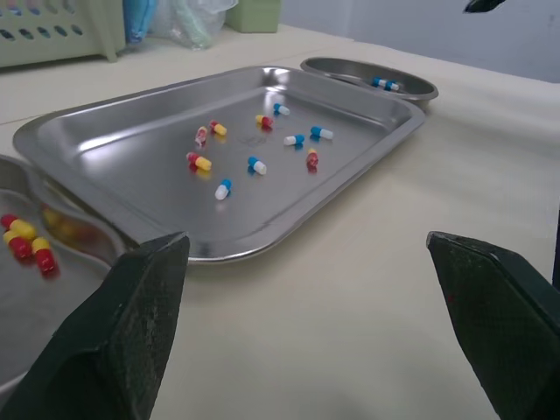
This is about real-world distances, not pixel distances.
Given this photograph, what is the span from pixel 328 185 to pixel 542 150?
0.889ft

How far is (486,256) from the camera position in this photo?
74mm

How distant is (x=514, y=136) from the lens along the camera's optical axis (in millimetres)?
367

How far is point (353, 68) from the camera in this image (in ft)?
1.61

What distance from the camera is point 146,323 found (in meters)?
0.07

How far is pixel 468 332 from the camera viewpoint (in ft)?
0.27

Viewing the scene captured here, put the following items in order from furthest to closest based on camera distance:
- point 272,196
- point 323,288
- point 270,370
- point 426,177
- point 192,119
point 192,119
point 426,177
point 272,196
point 323,288
point 270,370

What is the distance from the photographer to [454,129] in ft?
1.21

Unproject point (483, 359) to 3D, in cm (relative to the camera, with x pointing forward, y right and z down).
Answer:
(7.6, 4.5, 3.3)

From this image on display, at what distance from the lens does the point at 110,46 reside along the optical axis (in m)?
0.46

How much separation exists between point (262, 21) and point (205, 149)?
0.54 m

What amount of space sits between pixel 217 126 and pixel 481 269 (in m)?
0.27

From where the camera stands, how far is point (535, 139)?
365 millimetres

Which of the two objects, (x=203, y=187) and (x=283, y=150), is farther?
(x=283, y=150)

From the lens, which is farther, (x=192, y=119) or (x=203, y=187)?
(x=192, y=119)

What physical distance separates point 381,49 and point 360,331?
671mm

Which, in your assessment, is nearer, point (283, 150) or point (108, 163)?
point (108, 163)

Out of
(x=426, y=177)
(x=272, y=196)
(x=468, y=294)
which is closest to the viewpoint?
(x=468, y=294)

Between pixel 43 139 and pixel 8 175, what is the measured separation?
43mm

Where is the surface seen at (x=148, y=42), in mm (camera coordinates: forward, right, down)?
(581, -227, -289)

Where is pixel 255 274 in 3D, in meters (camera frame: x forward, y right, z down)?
(0.181, -0.014, 0.033)

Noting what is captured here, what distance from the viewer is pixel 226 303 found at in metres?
0.17

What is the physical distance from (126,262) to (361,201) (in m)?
0.19
